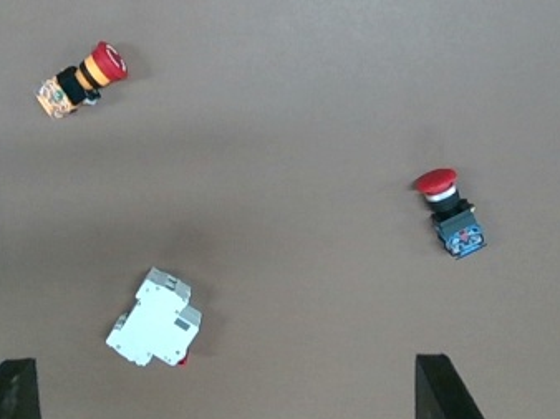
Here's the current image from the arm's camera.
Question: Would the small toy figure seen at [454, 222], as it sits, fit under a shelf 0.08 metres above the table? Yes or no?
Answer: yes

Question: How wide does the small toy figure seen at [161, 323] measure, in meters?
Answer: about 0.060 metres

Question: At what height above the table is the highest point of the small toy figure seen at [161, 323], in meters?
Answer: about 0.037 metres

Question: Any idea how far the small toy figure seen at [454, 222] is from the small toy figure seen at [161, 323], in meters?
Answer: about 0.281 metres

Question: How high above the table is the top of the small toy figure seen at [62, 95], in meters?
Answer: about 0.029 metres

